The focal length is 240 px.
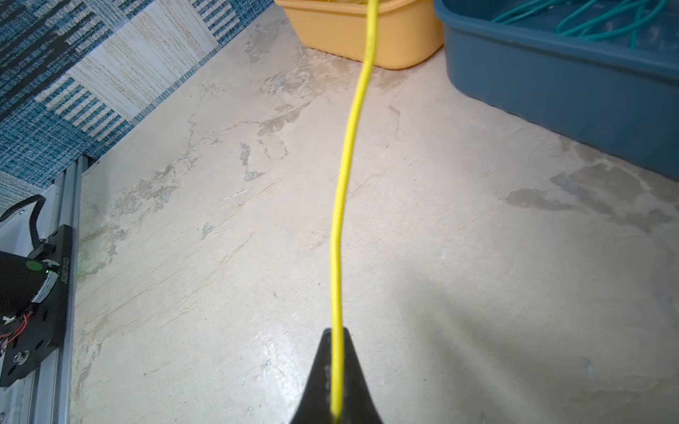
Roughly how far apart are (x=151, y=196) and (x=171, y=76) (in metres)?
0.343

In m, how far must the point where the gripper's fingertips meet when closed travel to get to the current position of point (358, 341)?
0.064

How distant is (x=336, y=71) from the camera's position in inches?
11.69

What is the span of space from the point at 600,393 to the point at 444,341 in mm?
64

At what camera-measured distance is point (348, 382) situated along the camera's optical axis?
67 millimetres

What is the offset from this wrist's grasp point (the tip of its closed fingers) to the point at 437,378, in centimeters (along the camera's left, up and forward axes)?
(-5.5, -3.5, 3.4)

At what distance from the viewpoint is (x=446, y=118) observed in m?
0.203

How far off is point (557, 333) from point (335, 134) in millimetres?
212

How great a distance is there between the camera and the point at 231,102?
0.363m

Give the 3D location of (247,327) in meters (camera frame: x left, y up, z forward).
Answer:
(0.068, -0.085, 0.183)

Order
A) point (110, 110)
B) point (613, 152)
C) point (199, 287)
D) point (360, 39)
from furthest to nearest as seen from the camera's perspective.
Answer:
point (110, 110)
point (360, 39)
point (199, 287)
point (613, 152)

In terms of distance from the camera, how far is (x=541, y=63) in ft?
0.433

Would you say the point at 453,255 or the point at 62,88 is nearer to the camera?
the point at 453,255

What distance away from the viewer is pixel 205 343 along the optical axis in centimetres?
19.0

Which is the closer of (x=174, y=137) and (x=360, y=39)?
(x=360, y=39)

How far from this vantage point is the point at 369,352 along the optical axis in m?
0.145

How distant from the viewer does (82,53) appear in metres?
0.433

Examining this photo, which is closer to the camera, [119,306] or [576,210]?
[576,210]

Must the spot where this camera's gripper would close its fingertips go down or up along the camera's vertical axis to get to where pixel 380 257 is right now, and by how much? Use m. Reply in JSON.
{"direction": "up", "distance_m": 0.018}

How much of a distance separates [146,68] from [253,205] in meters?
0.479

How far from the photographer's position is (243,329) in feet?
0.601

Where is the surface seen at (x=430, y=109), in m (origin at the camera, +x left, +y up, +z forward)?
(-0.085, 0.083, 0.213)

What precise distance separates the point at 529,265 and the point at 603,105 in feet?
0.283

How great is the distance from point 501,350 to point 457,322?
22 millimetres

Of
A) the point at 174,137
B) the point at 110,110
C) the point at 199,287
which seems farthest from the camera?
the point at 110,110

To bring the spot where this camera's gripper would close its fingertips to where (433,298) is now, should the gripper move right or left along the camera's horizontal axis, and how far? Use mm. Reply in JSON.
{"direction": "right", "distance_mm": 61}

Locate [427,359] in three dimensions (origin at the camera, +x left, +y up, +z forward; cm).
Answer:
(-5.1, -7.9, 13.4)
